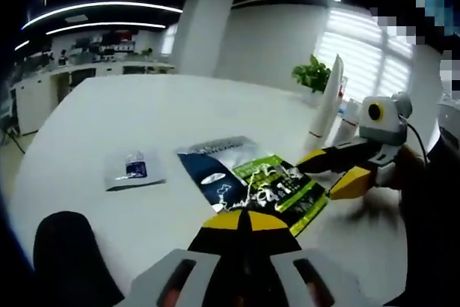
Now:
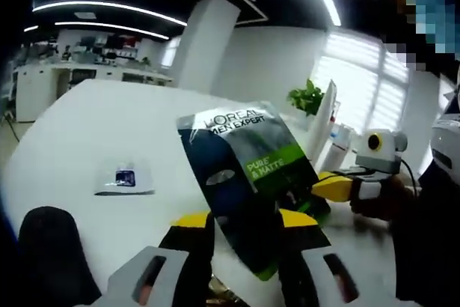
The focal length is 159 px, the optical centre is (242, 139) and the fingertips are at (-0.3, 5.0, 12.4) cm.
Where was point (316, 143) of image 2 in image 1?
[324, 119]
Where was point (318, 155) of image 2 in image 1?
[328, 131]
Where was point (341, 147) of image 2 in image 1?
[351, 123]
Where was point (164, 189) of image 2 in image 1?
[177, 175]
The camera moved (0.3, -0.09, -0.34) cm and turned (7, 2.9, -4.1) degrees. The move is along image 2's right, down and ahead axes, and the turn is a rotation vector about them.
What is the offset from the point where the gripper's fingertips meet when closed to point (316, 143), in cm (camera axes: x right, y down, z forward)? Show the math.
Match in image 1: (324, 119)
Lens distortion: small
With the camera's turn undone = (324, 119) rotated by (-7, -2.9, 4.1) degrees = (314, 144)
Disparity in x = 314 - 316 = -2 px, too small to triangulate
Estimated depth ≈ 28.0 cm
Right of the camera ≈ 14.1 cm
Down from the camera ≈ 0.7 cm
Offset = (right, down, depth) - fingertips = (14.1, 0.7, 28.0) - (-0.3, 5.0, 12.4) = (14.4, -4.3, 15.6) cm
Between the fingers? no
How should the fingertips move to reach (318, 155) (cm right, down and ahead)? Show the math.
Match in image 1: (328, 131)
Lens distortion: too large to triangulate
Estimated depth ≈ 31.1 cm
Right of the camera ≈ 16.2 cm
Down from the camera ≈ 3.4 cm
Offset = (right, down, depth) - fingertips = (16.2, 3.4, 31.1) - (-0.3, 5.0, 12.4) = (16.5, -1.6, 18.7) cm
Between the fingers? no
